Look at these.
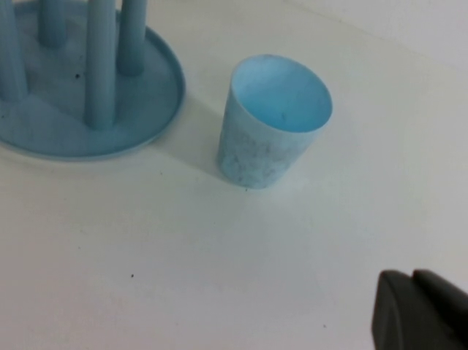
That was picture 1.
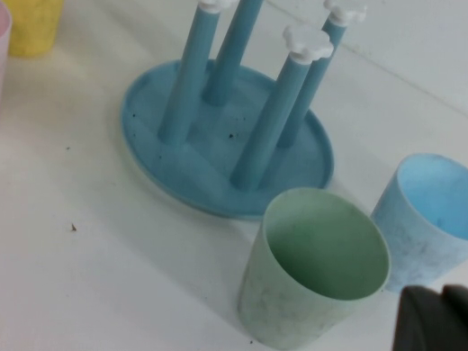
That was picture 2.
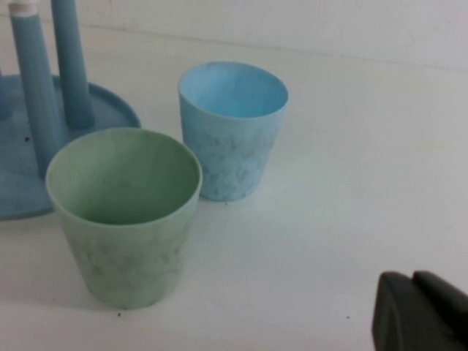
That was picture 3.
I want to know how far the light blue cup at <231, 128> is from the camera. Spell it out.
Twenty-nine centimetres.
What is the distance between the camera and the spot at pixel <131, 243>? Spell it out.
Twenty-one centimetres.
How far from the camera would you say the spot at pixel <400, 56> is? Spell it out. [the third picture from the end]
Fifty-six centimetres.
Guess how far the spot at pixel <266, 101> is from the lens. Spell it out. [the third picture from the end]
Thirty-seven centimetres.
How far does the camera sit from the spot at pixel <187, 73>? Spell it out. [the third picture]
Thirty-two centimetres.
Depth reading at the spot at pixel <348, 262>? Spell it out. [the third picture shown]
Thirty-two centimetres.
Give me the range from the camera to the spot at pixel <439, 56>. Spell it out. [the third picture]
Fifty-nine centimetres.
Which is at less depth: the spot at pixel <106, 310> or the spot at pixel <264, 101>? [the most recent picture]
The spot at pixel <106, 310>.
